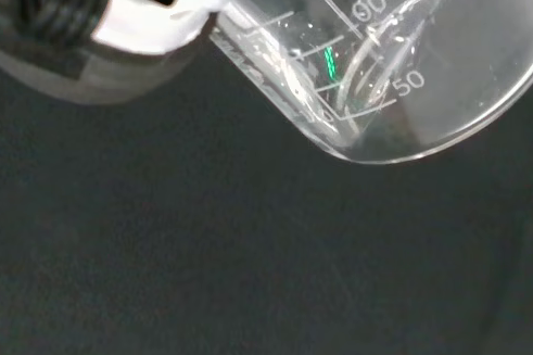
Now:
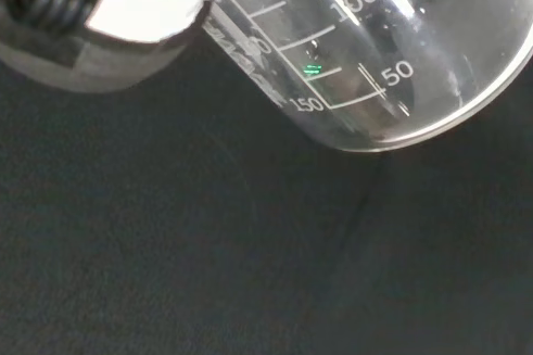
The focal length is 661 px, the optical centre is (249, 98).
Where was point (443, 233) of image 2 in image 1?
out of view
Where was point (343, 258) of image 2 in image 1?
out of view
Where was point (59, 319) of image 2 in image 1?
out of view
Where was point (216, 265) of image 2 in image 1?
out of view
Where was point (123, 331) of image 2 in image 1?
out of view
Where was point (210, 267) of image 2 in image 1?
out of view
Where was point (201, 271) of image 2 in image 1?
out of view
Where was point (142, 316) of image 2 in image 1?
out of view
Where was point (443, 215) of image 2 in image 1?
out of view
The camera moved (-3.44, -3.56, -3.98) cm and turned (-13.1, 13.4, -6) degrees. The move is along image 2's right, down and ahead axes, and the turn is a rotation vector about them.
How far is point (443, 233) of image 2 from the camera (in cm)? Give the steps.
In image 1: out of view, so can't triangulate
Depth ≈ 41.5 cm
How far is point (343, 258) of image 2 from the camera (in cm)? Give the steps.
In image 1: out of view, so can't triangulate
Depth ≈ 36.9 cm
